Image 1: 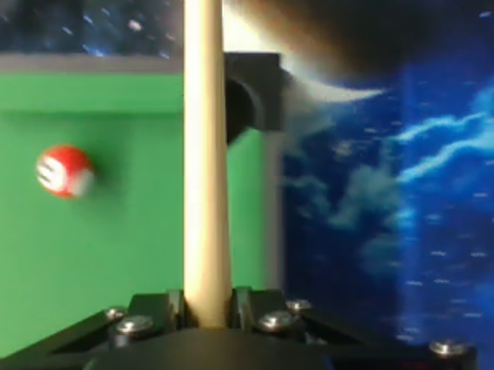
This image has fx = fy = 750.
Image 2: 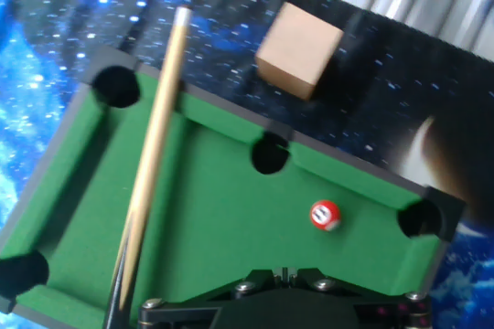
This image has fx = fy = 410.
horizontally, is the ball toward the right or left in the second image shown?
right

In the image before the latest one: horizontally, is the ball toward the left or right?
left

